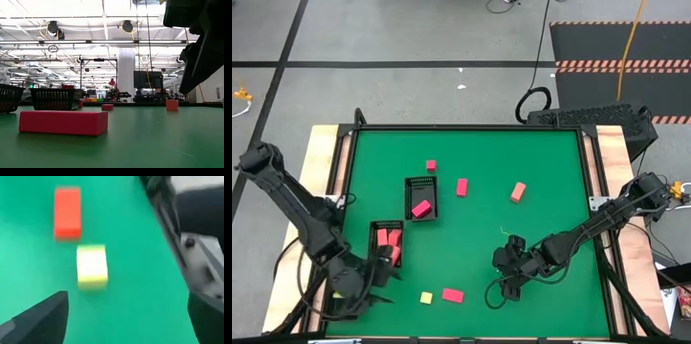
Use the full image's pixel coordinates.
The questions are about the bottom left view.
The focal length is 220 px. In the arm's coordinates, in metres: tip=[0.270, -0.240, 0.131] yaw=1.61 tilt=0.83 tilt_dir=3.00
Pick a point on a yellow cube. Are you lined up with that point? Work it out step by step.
Yellow cube: at (91, 266)
Spot straight below the gripper: (91, 343)
Offset right in the image ≈ -0.008 m
Offset up in the image ≈ 0.070 m
Image right, in the arm's axes = (cos(yaw), sin(yaw)) = (cos(1.61), sin(1.61)) = (-0.039, 0.999)
Image up, in the arm's axes = (-sin(yaw), cos(yaw)) = (-0.999, -0.039)
Move = offset right * image right + offset up * image up = -0.008 * (-0.039, 0.999) + 0.070 * (-0.999, -0.039) = (-0.070, -0.011) m
Target = tip + move = (0.270, -0.240) + (-0.070, -0.011) = (0.200, -0.251) m
Distance to move = sqrt((-0.070)^2 + (-0.011)^2) = 0.071 m
Lined up (within 0.02 m)? 0.071 >= 0.02, so no
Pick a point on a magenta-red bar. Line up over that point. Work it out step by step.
Magenta-red bar: at (66, 211)
Spot straight below the gripper: (91, 343)
Offset right in the image ≈ -0.039 m
Offset up in the image ≈ 0.150 m
Image right, in the arm's axes = (cos(yaw), sin(yaw)) = (cos(1.61), sin(1.61)) = (-0.039, 0.999)
Image up, in the arm's axes = (-sin(yaw), cos(yaw)) = (-0.999, -0.039)
Move = offset right * image right + offset up * image up = -0.039 * (-0.039, 0.999) + 0.150 * (-0.999, -0.039) = (-0.148, -0.045) m
Target = tip + move = (0.270, -0.240) + (-0.148, -0.045) = (0.122, -0.285) m
Distance to move = sqrt((-0.148)^2 + (-0.045)^2) = 0.155 m
Lined up already (within 0.02 m)? 0.155 >= 0.02, so no
